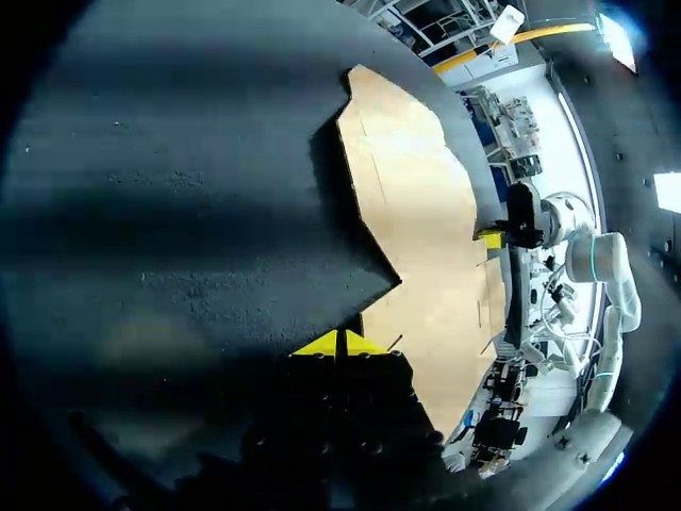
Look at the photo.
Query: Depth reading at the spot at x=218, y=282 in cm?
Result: ~7.4 cm.
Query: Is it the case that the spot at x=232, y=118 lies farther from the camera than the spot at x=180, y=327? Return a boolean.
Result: True
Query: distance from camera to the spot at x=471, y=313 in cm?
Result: ~23.9 cm.
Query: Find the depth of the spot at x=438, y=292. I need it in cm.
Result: ~18.0 cm.
